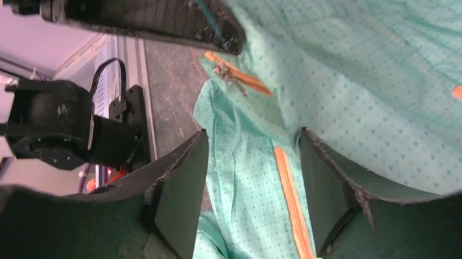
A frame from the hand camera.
| fingertips to the orange pocket zip @ (x=228, y=72) | 1.5 inches |
